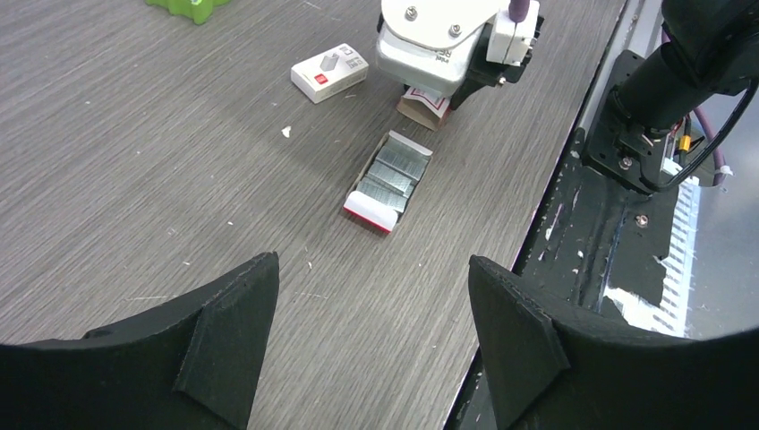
the small white box at (x=336, y=69) left-right offset from the jaws - Left by 31 millimetres.
fingertip advance needed to reach the small white box at (x=336, y=69) - 200 millimetres.
